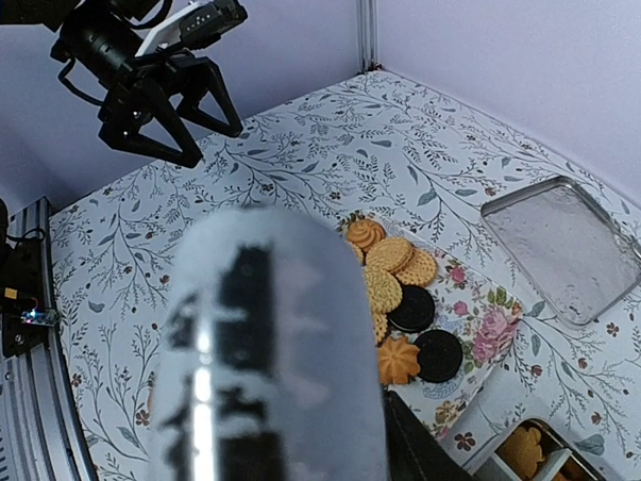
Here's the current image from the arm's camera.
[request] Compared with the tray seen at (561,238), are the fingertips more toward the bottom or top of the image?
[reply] bottom
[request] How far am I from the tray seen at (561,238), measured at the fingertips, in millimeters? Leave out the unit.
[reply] 399
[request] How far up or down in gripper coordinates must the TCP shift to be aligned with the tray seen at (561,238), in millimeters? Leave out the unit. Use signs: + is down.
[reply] 78
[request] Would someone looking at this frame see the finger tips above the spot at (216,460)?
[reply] yes
